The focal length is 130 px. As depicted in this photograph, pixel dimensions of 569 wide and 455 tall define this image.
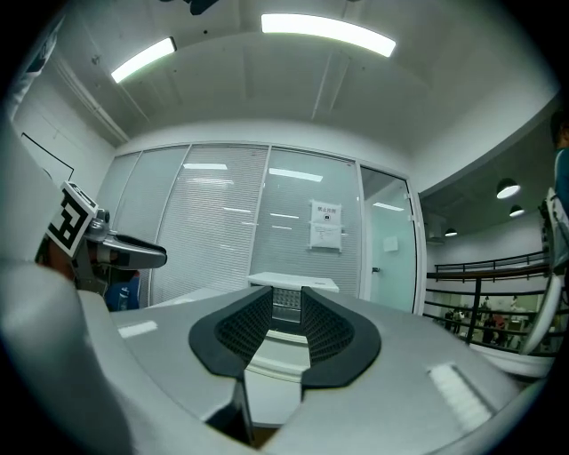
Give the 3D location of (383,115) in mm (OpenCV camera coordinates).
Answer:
(1714, -1876, 1648)

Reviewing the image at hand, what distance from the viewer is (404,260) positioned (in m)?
1.376

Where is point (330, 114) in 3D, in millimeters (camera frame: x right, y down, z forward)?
(683, -1671, 1666)

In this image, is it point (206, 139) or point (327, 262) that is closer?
point (327, 262)

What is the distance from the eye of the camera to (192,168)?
4.350 ft

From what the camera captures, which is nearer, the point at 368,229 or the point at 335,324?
the point at 335,324

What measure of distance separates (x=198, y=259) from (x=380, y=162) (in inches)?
96.64

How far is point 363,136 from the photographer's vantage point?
5.296 ft

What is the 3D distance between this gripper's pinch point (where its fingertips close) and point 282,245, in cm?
109.5

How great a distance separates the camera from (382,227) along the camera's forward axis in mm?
1489

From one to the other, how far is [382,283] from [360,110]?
286.1 cm

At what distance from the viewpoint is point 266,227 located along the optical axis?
4.011 feet

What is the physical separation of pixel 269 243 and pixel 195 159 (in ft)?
4.478

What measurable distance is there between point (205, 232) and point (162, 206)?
2.261ft

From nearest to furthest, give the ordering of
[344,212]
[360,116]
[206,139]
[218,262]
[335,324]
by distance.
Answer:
[335,324], [218,262], [344,212], [206,139], [360,116]

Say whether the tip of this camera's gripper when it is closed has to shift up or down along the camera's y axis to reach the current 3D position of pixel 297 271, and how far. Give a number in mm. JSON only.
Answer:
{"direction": "down", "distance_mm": 379}

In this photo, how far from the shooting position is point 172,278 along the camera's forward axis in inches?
40.53

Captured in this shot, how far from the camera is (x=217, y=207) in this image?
123.2 centimetres

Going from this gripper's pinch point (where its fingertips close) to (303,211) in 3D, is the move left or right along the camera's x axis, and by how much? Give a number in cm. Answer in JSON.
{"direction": "right", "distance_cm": 17.9}

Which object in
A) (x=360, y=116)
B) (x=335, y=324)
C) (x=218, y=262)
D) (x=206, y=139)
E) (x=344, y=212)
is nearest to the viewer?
(x=335, y=324)

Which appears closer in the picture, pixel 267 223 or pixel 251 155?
pixel 267 223

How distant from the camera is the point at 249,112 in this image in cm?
158.6

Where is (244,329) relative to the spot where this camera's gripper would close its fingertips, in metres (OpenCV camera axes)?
(-0.020, 0.018, -0.034)

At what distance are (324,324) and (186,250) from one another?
144.7cm

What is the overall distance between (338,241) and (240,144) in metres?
1.534

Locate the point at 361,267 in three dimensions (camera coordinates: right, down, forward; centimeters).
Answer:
(72.9, 42.8, 115.8)

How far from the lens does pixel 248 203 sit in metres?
1.263
